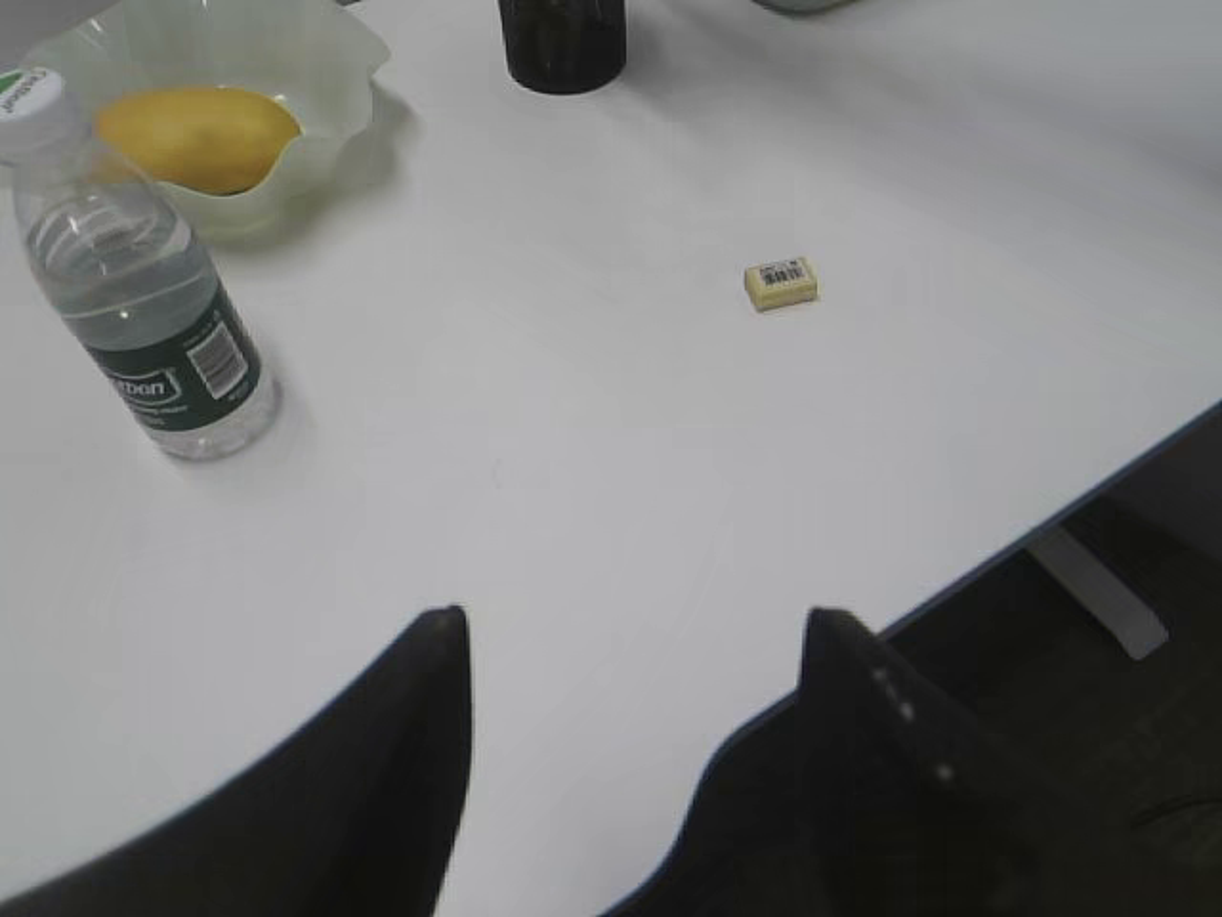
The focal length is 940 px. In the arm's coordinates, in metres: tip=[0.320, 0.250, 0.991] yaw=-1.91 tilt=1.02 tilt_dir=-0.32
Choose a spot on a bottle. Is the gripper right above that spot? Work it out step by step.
Bottle: pixel (155, 306)
Spot straight below the gripper: below the picture
Offset right in the picture ≈ -0.182 m
Offset up in the picture ≈ 0.207 m
Picture right, in the arm's axes = (cos(yaw), sin(yaw)) = (cos(-1.91), sin(-1.91)) = (-0.333, -0.943)
Picture up, in the arm's axes = (-sin(yaw), cos(yaw)) = (0.943, -0.333)
Move = offset right × picture right + offset up × picture up = -0.182 × (-0.333, -0.943) + 0.207 × (0.943, -0.333) = (0.256, 0.103) m
Goal = tip + move = (0.320, 0.250) + (0.256, 0.103) = (0.576, 0.353) m
Length of the move = √(0.256² + 0.103²) = 0.276 m
Lined up (within 0.02 m)? 0.276 ≥ 0.02, so no
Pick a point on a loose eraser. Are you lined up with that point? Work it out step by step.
Loose eraser: pixel (785, 285)
Spot straight below the gripper: below the picture
Offset right in the picture ≈ 0.075 m
Offset up in the picture ≈ 0.293 m
Picture right, in the arm's axes = (cos(yaw), sin(yaw)) = (cos(-1.91), sin(-1.91)) = (-0.333, -0.943)
Picture up, in the arm's axes = (-sin(yaw), cos(yaw)) = (0.943, -0.333)
Move = offset right × picture right + offset up × picture up = 0.075 × (-0.333, -0.943) + 0.293 × (0.943, -0.333) = (0.251, -0.168) m
Goal = tip + move = (0.320, 0.250) + (0.251, -0.168) = (0.571, 0.082) m
Length of the move = √(0.251² + (-0.168)²) = 0.302 m
Lined up (within 0.02 m)? 0.302 ≥ 0.02, so no
